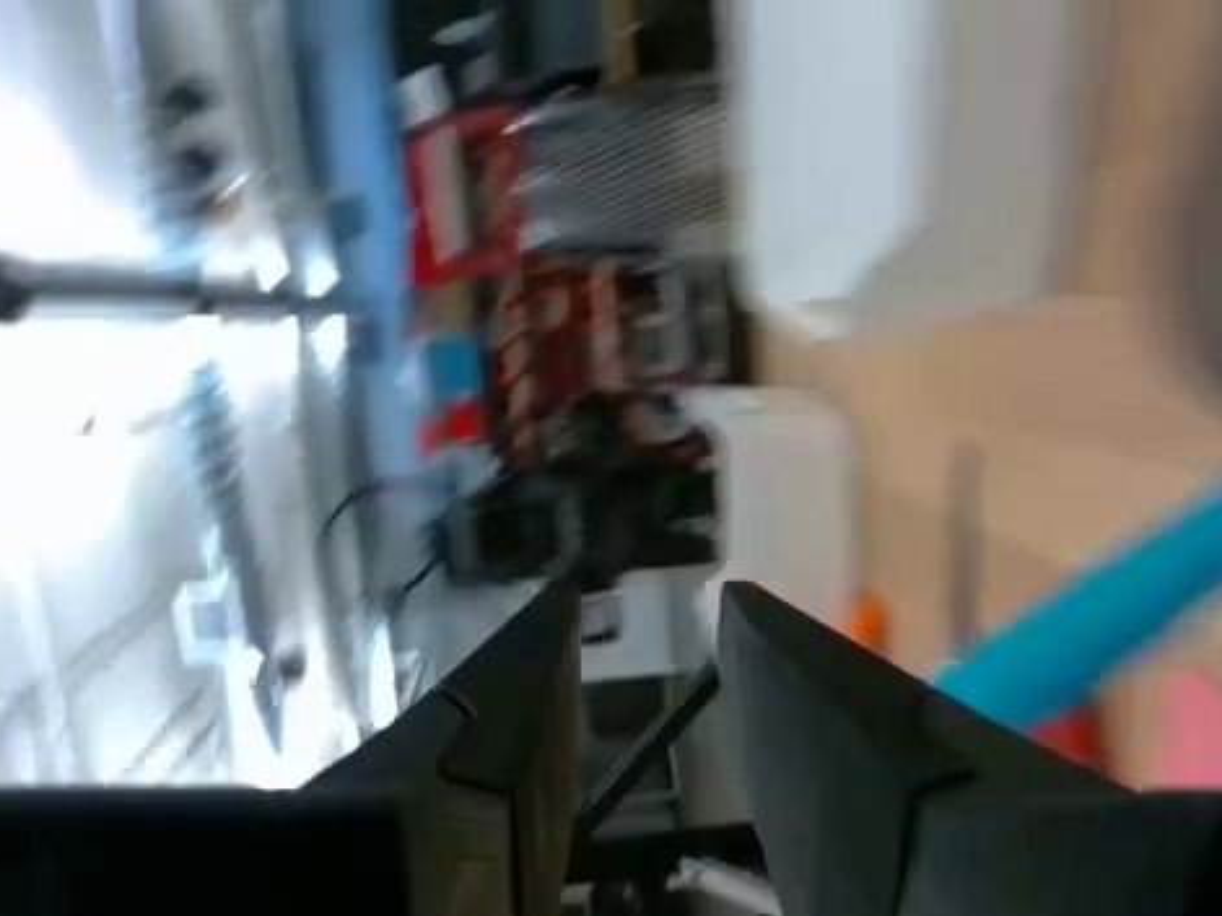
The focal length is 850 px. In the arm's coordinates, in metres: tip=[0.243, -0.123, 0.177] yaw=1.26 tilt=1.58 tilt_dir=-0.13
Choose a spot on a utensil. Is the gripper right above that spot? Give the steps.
Utensil: pixel (1184, 561)
Where the gripper would land: right of the image
Gap right in the image: about 0.008 m, after correcting for the viewing angle (in raw pixels, the point is left of the landing spot)
Gap up in the image: about -0.016 m
Image right, in the arm's axes = (cos(yaw), sin(yaw)) = (cos(1.26), sin(1.26)) = (0.306, 0.952)
Image up, in the arm's axes = (-sin(yaw), cos(yaw)) = (-0.952, 0.306)
Move = gap right * image right + gap up * image up = 0.008 * (0.306, 0.952) + (-0.016) * (-0.952, 0.306) = (0.018, 0.003) m
New position = tip + move = (0.243, -0.123) + (0.018, 0.003) = (0.261, -0.120) m
Distance to move = sqrt(0.018^2 + 0.003^2) = 0.018 m
Lined up (within 0.02 m)? 0.018 < 0.02, so yes
